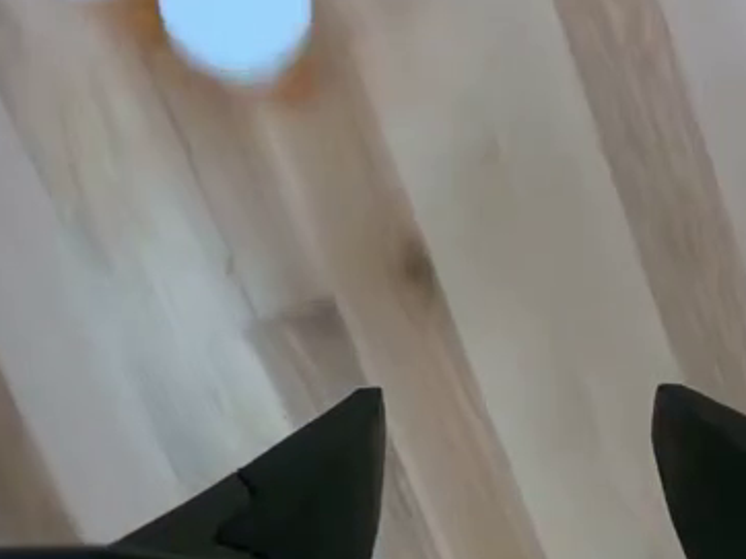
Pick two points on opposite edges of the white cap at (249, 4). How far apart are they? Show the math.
Actual size ≈ 4.5 cm
Opposite edges: (159, 4), (310, 4)
Apparent size = 310 - 159 = 151 px
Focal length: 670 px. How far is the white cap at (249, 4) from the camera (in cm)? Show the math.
Depth = focal length × actual size / apparent size = 670 × 4.5 / 151 = 20.0 cm
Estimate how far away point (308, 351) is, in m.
0.280
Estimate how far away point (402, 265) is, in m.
0.283
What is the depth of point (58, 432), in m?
0.267
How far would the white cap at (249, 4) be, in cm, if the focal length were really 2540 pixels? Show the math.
Depth = focal length × actual size / apparent size = 2540 × 4.5 / 151 = 75.7 cm
